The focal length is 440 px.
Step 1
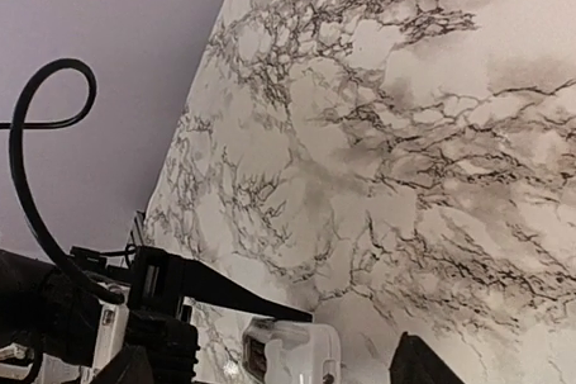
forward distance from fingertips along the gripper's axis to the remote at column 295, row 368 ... 5.5 centimeters
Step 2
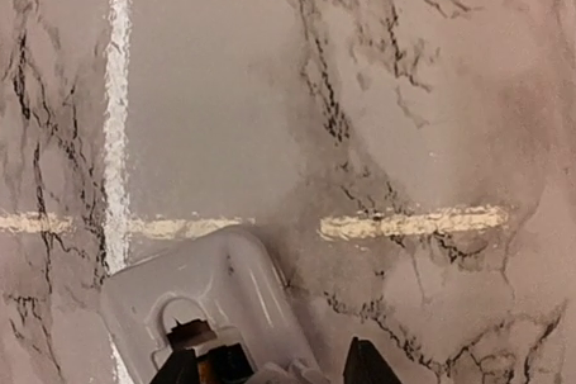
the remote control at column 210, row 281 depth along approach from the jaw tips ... 1.6 centimeters
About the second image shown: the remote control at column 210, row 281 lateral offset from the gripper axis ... left by 1.5 centimeters
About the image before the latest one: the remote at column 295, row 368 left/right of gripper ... right
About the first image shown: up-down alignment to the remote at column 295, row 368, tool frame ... down by 8.3 centimeters
